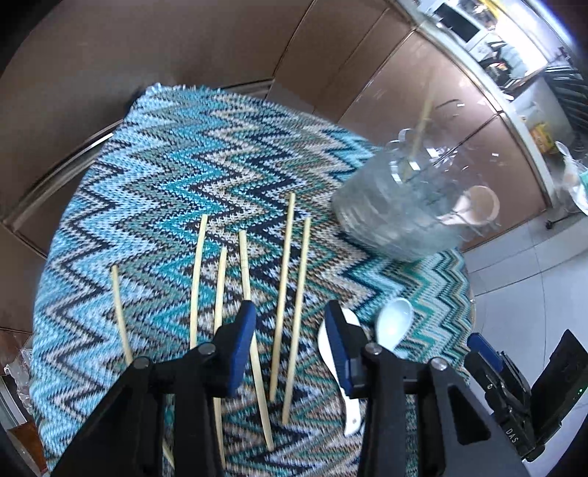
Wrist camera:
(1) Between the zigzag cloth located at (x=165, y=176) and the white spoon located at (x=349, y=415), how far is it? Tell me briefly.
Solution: I'd say 11.1 inches.
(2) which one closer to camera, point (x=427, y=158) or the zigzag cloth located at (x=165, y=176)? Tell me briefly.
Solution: Looks like point (x=427, y=158).
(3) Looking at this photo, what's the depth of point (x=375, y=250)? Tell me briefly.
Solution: Point (x=375, y=250) sits about 9.5 inches away.
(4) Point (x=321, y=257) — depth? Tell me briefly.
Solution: It's about 8.5 inches away.
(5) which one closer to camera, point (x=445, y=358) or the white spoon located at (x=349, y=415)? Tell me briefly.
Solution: The white spoon located at (x=349, y=415), it seems.
